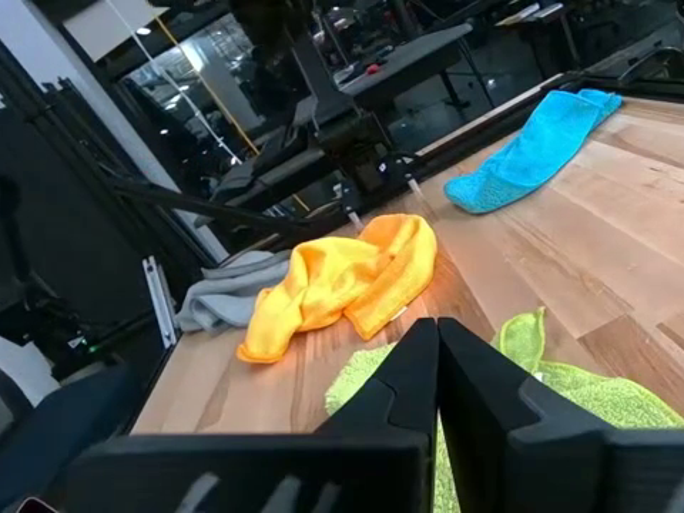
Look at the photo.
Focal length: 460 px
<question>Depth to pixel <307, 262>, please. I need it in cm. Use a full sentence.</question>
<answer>In camera coordinates, pixel <307, 262> has a depth of 53.7 centimeters.</answer>
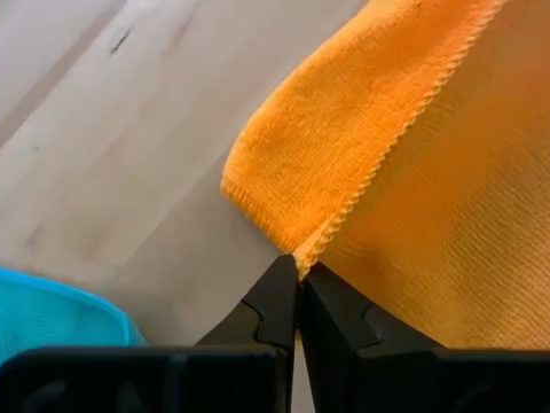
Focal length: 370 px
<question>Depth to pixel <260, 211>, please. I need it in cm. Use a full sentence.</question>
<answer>In camera coordinates, pixel <260, 211> has a depth of 13.3 centimeters.</answer>
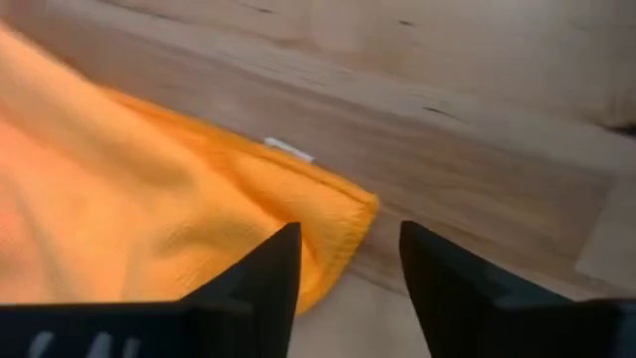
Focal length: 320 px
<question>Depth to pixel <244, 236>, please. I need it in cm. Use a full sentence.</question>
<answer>In camera coordinates, pixel <244, 236> has a depth of 14.2 centimeters.</answer>
